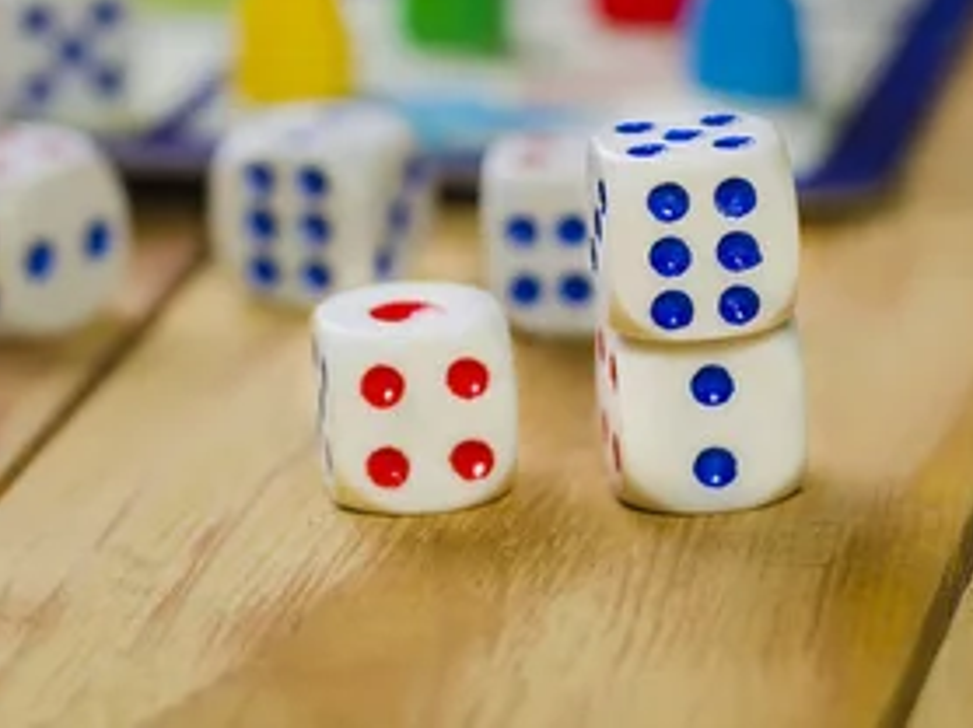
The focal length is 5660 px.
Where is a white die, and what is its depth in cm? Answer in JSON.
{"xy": [8, 229], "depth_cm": 42.7}
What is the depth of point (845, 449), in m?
0.40
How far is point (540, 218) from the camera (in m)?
0.42
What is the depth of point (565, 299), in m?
0.43
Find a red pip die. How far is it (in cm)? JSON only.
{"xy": [414, 397], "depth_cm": 39.3}
